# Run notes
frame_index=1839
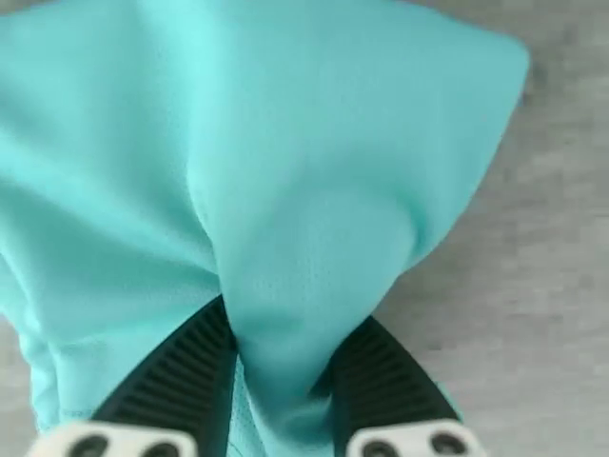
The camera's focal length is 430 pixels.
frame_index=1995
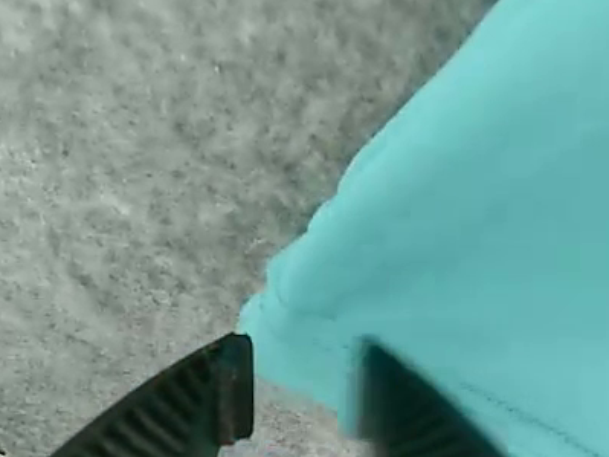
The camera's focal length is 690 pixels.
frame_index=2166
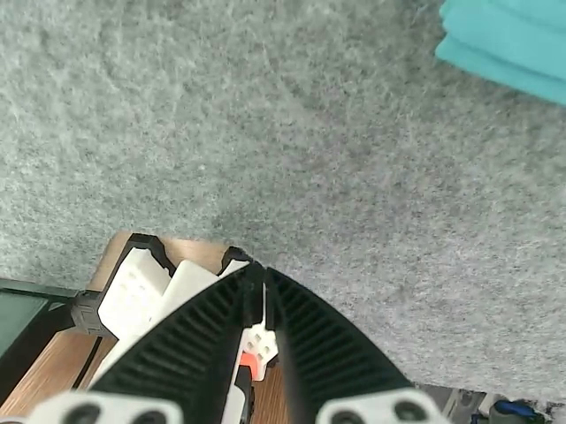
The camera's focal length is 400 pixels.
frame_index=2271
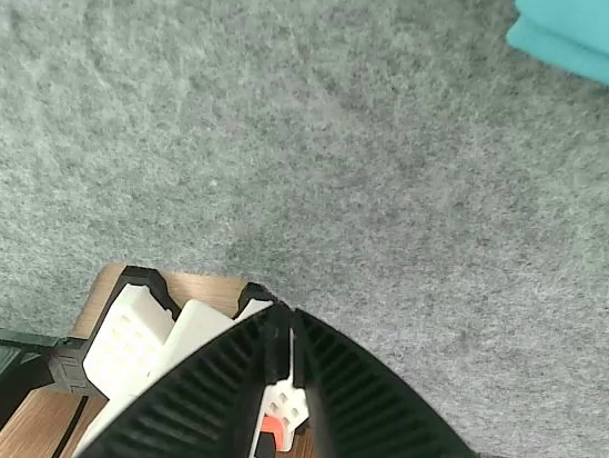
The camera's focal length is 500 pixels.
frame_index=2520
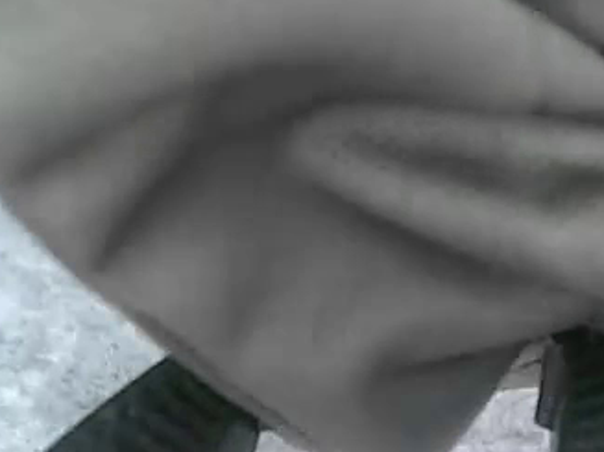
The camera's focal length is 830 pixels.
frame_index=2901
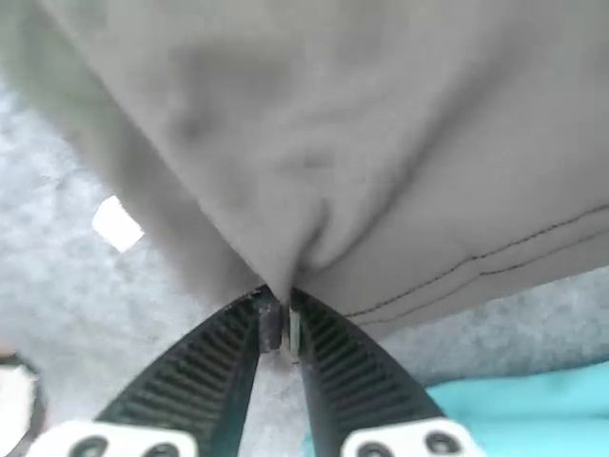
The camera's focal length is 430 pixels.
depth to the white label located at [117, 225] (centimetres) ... 15.3
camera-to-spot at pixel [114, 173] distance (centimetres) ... 13.7
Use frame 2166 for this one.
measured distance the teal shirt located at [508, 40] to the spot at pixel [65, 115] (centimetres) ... 17.4
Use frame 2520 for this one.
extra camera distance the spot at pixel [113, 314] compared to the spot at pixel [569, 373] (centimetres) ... 2.5
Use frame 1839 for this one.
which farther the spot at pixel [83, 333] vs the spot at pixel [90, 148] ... spot at pixel [83, 333]
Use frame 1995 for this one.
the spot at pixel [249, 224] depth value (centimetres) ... 16.2
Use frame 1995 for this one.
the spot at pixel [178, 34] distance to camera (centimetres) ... 14.0
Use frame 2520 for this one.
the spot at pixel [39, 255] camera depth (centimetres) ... 13.0
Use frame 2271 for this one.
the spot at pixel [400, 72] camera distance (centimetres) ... 15.2
